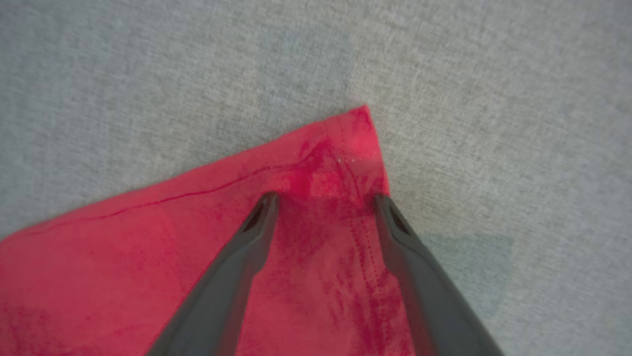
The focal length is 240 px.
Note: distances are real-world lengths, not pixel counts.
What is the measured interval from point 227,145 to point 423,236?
0.295ft

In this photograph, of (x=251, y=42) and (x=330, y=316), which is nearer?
(x=251, y=42)

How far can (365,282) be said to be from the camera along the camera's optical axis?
4.29 inches

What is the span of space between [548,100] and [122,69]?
0.545ft

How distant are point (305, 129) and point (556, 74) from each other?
0.332 ft

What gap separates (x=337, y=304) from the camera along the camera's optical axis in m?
0.111

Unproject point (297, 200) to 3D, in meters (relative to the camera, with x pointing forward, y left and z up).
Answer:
(0.101, 0.007, -0.010)

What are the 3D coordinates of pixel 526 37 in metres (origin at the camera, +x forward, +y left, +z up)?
(0.088, -0.080, 0.053)

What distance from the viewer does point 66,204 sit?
10.2 cm

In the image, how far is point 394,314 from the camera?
112mm

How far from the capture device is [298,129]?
93 millimetres

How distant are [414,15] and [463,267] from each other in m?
0.106

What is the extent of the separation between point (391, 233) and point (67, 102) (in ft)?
0.431

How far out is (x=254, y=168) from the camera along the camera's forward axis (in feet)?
0.322

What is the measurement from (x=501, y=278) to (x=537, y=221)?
0.030 metres

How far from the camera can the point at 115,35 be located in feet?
0.282

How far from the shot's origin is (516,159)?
0.318 feet

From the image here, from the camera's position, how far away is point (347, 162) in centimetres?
9.6

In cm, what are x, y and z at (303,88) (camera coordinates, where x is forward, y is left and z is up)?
(9.0, 0.4, 3.3)
